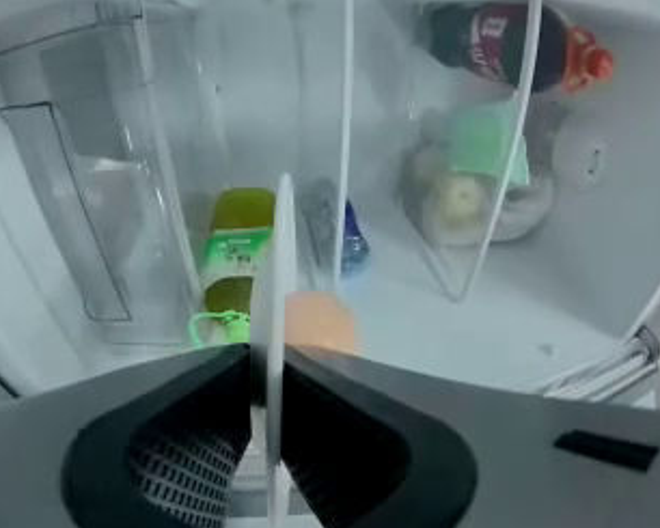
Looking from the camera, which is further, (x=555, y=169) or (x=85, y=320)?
(x=555, y=169)

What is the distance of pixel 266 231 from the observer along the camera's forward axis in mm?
437

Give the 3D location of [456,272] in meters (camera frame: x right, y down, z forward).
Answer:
(0.198, 0.017, 0.520)

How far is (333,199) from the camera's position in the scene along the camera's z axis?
1.782ft

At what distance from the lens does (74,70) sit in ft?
0.545

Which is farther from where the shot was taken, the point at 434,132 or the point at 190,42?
the point at 434,132

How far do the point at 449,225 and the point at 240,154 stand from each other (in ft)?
1.255

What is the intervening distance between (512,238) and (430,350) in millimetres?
259

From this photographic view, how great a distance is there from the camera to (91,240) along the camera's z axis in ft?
0.891

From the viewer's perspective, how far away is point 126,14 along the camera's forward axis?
154 millimetres

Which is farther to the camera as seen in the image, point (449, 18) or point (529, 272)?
point (529, 272)

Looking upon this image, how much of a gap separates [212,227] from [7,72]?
0.327 m

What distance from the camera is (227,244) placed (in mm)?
416

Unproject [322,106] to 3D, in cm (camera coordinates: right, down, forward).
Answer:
(-0.6, -27.1, 52.3)

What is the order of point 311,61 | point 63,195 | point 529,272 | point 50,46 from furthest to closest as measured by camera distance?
point 529,272 → point 311,61 → point 63,195 → point 50,46

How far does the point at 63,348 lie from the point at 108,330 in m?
0.068

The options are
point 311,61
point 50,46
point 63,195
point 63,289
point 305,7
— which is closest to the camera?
point 50,46

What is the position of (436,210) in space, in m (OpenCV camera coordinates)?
(0.178, -0.085, 0.538)

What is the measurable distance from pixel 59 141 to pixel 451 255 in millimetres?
554

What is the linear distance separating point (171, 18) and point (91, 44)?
0.170 m

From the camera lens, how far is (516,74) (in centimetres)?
30.5

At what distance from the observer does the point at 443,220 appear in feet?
1.741

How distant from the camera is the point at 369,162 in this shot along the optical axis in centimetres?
62.0
